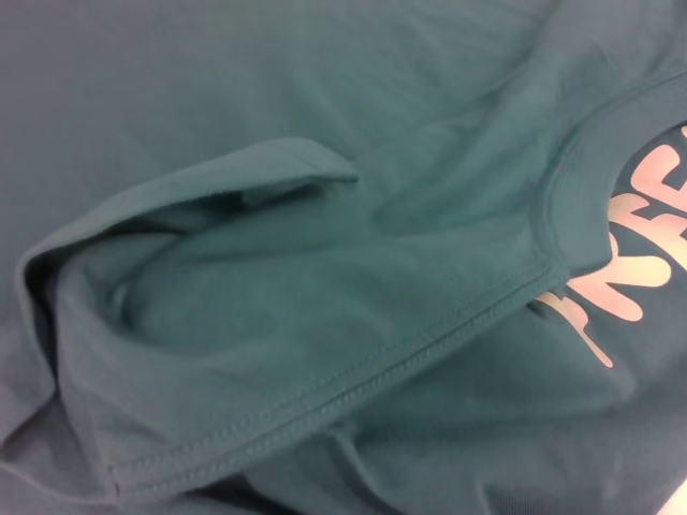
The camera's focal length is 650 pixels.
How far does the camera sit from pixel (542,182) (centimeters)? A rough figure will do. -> 30
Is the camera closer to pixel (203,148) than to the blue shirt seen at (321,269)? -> No
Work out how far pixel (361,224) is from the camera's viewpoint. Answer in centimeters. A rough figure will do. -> 28
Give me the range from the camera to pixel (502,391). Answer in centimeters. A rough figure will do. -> 24
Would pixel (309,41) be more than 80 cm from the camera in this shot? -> No
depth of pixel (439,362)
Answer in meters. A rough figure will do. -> 0.24
